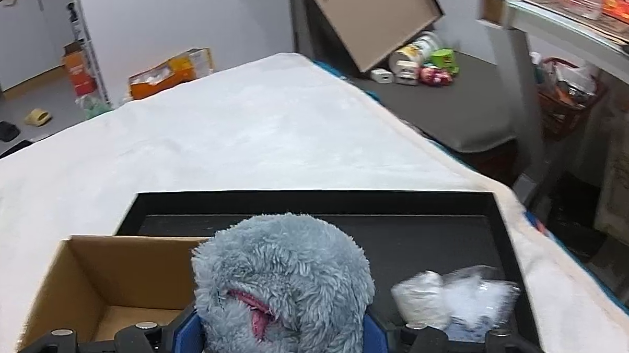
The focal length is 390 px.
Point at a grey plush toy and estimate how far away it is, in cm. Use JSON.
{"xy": [282, 314], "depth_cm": 11.2}
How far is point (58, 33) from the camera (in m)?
2.088
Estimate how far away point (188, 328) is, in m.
0.110
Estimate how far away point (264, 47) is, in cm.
167.4
